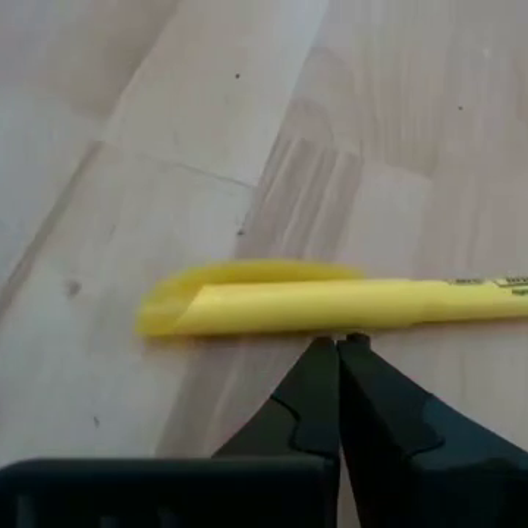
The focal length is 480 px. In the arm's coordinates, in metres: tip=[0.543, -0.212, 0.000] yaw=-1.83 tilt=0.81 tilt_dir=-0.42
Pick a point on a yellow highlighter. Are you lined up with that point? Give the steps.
Yellow highlighter: at (399, 301)
Where the gripper would land if lowered vertically: (328, 353)
Error right in the picture ≈ 0.014 m
Error up in the picture ≈ 0.010 m
Picture right, in the arm's axes = (cos(yaw), sin(yaw)) = (cos(-1.83), sin(-1.83)) = (-0.256, -0.967)
Picture up, in the arm's axes = (-sin(yaw), cos(yaw)) = (0.967, -0.256)
Move = error right × picture right + error up × picture up = 0.014 × (-0.256, -0.967) + 0.010 × (0.967, -0.256) = (0.006, -0.016) m
Target = tip + move = (0.543, -0.212) + (0.006, -0.016) = (0.549, -0.228) m
Length of the move = √(0.006² + (-0.016)²) = 0.017 m
Lined up (within 0.02 m)? 0.017 < 0.02, so yes
